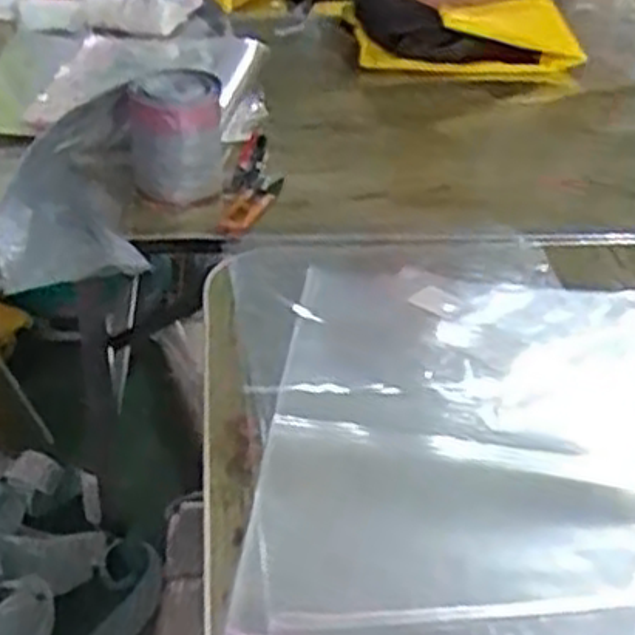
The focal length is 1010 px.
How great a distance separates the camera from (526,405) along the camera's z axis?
2.251ft

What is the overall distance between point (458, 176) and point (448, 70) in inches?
8.25

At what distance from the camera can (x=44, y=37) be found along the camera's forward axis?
121.4 cm

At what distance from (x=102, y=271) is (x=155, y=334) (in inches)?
26.74

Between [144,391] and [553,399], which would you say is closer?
[553,399]

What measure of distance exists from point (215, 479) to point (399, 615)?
148mm

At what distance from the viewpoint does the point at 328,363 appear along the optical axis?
72.5 centimetres

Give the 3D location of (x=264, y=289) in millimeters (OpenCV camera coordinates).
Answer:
(-41, -21, 782)

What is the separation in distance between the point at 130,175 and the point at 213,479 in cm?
38.5

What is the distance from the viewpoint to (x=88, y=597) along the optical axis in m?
1.083

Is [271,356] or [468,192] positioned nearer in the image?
[271,356]

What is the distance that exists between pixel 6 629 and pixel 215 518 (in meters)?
0.552

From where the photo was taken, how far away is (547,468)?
2.091ft

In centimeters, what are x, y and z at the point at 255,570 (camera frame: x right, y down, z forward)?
(-3.4, 13.8, 54.2)

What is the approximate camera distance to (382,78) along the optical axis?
1128 millimetres

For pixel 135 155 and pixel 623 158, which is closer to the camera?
pixel 135 155

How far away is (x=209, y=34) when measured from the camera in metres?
1.182

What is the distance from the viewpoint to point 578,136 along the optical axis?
1076 millimetres

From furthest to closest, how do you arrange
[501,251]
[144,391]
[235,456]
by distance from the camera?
1. [144,391]
2. [501,251]
3. [235,456]

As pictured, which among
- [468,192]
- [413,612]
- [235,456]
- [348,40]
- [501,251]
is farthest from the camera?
[348,40]

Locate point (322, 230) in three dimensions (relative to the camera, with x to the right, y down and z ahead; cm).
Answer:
(0.4, -7.6, 89.0)

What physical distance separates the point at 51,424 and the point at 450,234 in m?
0.664

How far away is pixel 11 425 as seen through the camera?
4.234 feet
